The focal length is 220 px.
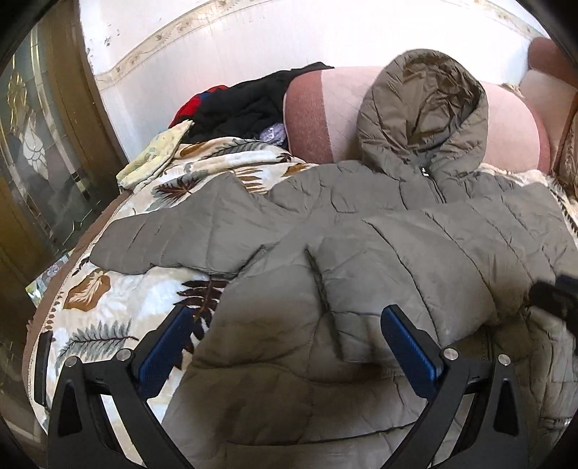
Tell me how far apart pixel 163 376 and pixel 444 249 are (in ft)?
0.639

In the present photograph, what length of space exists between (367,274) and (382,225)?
47mm

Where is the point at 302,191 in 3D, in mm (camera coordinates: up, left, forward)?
(73, -22, 315)

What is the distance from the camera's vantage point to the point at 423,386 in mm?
58

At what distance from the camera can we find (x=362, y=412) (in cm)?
10.8

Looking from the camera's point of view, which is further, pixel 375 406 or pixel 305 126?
pixel 305 126

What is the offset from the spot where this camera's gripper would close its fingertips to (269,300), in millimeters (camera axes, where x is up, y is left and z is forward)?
(-16, 15, 55)

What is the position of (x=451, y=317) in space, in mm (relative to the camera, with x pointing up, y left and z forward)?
(-55, -119, 122)

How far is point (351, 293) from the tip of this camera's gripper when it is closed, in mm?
49

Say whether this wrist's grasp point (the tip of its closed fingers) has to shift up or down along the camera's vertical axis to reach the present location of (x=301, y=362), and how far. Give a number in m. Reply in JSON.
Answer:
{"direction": "down", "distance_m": 0.052}

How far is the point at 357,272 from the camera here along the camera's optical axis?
15.7 centimetres

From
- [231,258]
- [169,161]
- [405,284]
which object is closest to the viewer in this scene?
[405,284]

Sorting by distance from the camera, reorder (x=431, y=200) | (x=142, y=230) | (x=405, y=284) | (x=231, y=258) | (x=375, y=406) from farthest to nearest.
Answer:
(x=142, y=230) > (x=431, y=200) > (x=231, y=258) > (x=405, y=284) > (x=375, y=406)

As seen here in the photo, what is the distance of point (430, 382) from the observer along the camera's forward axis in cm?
5.4

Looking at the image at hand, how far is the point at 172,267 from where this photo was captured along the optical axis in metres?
0.234

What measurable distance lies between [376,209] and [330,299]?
0.155m

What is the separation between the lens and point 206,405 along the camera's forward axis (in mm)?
126

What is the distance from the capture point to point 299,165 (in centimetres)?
44.8

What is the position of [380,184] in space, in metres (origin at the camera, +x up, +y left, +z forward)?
(0.083, -0.135, 0.297)

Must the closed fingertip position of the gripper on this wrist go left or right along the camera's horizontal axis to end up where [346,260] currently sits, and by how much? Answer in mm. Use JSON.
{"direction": "right", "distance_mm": 45}

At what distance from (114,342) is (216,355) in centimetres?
17.9

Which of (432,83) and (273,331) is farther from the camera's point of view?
(432,83)

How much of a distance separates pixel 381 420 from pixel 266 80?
73.2 centimetres

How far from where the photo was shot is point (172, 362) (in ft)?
0.255

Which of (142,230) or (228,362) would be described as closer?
(228,362)

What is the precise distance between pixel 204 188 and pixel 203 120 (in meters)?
0.389

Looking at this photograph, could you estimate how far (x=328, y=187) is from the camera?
0.310 metres
